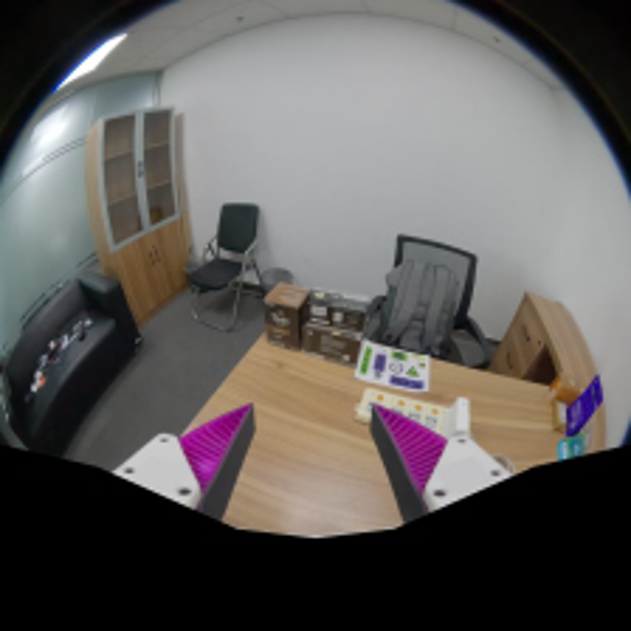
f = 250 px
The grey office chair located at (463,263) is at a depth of 98.0 centimeters.
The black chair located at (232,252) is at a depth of 182.3 centimeters.
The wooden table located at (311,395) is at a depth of 54.4 centimeters.
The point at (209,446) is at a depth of 10.0 centimeters.
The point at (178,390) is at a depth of 132.3 centimeters.
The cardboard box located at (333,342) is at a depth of 58.5 centimeters.
